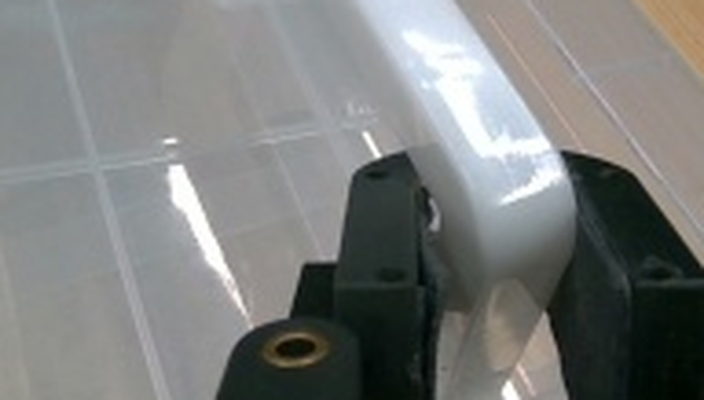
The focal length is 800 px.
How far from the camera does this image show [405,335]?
7.6 cm

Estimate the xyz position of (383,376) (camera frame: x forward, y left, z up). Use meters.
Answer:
(0.076, -0.003, -0.016)

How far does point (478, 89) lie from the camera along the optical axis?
100 mm

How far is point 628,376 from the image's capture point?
7.5 centimetres

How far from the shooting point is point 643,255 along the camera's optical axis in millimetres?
78

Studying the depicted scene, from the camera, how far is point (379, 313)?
0.076 metres

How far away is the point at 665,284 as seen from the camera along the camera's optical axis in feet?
0.238

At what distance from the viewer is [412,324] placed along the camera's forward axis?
0.076 m

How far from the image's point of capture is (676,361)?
74mm

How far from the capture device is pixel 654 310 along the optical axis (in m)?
0.073
